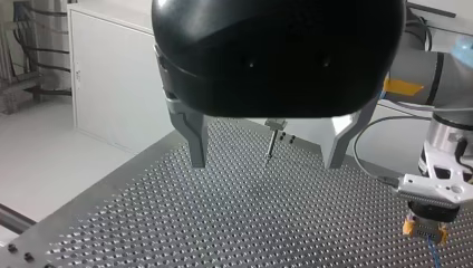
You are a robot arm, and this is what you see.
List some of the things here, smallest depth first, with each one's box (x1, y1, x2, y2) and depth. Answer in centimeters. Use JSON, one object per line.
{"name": "small black screw", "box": [8, 243, 18, 253], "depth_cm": 49.1}
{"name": "white metal cabinet", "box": [70, 6, 173, 153], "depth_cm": 185.8}

